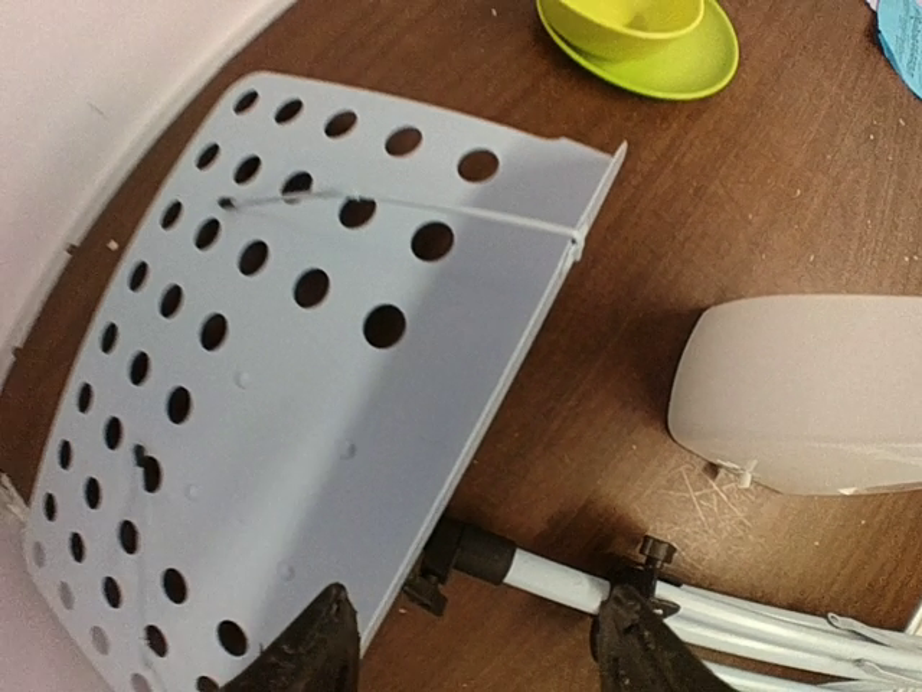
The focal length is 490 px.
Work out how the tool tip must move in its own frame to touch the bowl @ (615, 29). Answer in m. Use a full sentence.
The hand-frame displacement from the fingertips to the bowl @ (615, 29) is 0.076 m right, 0.165 m up and 0.216 m forward.
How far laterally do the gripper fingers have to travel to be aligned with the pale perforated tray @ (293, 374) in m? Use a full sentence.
Measured left/right from the fingertips, the pale perforated tray sits 0.084 m left.
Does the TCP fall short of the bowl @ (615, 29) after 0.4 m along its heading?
No
